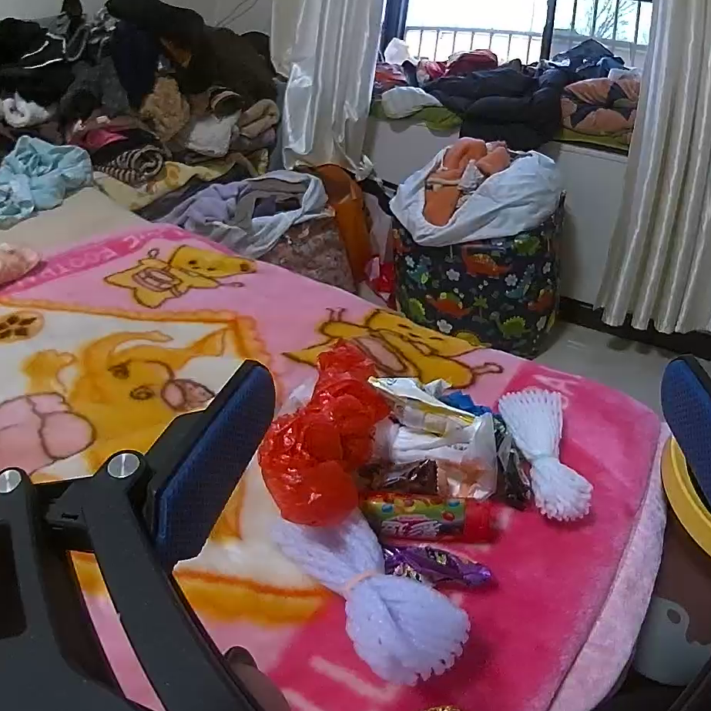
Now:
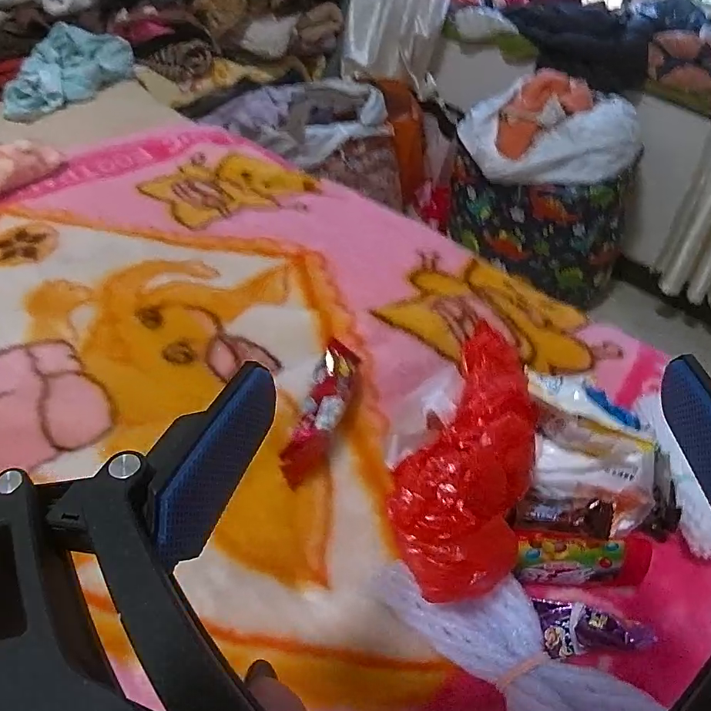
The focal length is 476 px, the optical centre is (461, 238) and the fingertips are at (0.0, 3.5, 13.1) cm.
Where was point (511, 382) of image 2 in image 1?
[351, 375]
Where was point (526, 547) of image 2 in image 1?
[381, 503]
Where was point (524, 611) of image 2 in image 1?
[367, 541]
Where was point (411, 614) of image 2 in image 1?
[287, 543]
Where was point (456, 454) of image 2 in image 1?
[301, 418]
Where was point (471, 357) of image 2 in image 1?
[324, 362]
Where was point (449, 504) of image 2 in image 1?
[290, 446]
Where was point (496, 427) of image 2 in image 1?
[334, 403]
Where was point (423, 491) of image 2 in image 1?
[275, 439]
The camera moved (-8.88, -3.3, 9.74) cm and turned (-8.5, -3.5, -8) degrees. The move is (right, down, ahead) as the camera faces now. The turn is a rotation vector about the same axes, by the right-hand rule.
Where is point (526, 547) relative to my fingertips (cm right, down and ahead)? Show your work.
In image 1: (381, 503)
Lens distortion: too large to triangulate
Estimated depth ~ 20.3 cm
Right of the camera ~ 3.3 cm
Down from the camera ~ 15.7 cm
Offset = (right, down, depth) - fingertips = (3.3, 15.7, 20.3) - (0.0, 3.5, 13.1) = (3.3, 12.2, 7.2) cm
Is that point where the fingertips would close? no
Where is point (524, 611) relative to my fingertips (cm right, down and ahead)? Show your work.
In image 1: (367, 541)
Lens distortion: too large to triangulate
Estimated depth ~ 15.9 cm
Right of the camera ~ 2.8 cm
Down from the camera ~ 16.3 cm
Offset = (right, down, depth) - fingertips = (2.8, 16.3, 15.9) - (0.0, 3.5, 13.1) = (2.8, 12.8, 2.8) cm
Is that point where the fingertips would close? no
